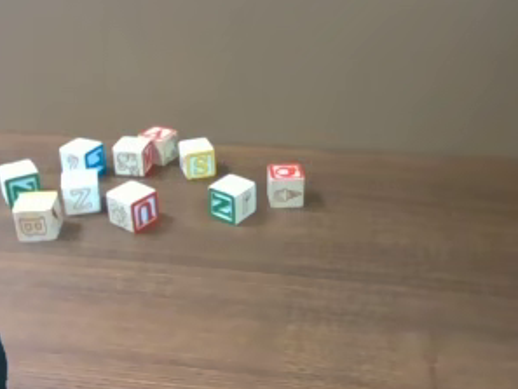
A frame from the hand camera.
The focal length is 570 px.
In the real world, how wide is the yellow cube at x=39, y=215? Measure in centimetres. 3.8 cm
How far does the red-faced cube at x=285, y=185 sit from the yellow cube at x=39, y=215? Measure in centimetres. 20.5 cm
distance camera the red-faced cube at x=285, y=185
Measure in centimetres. 50.6 cm
